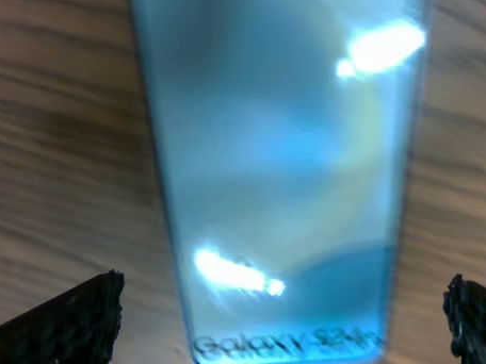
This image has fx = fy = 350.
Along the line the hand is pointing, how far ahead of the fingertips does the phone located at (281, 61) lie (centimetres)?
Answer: Around 3 cm.
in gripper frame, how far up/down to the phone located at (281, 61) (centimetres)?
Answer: 6 cm up.
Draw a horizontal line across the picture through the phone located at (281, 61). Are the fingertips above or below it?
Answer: Below.
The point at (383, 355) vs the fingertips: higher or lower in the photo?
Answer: Lower.
